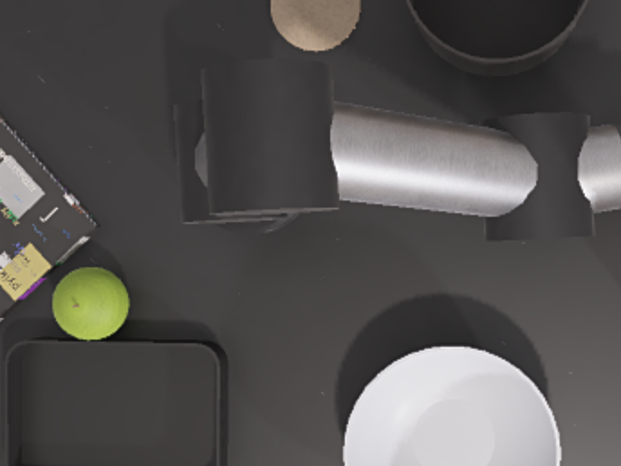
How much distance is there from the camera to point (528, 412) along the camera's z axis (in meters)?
0.962

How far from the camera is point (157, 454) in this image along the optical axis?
104.8 centimetres

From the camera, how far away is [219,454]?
1.007 m

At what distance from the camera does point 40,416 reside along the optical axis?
3.501 feet
